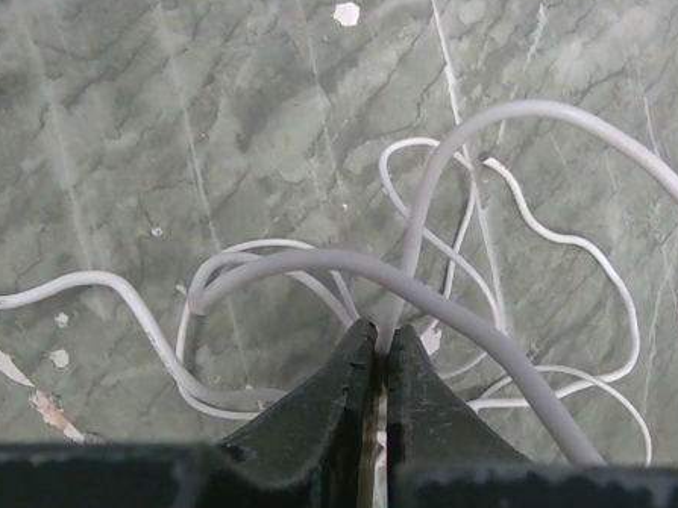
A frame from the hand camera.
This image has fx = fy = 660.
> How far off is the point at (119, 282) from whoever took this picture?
16.1 cm
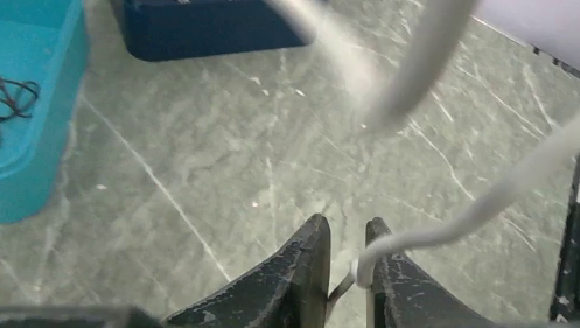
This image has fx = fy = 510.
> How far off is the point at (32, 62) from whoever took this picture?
43.1 cm
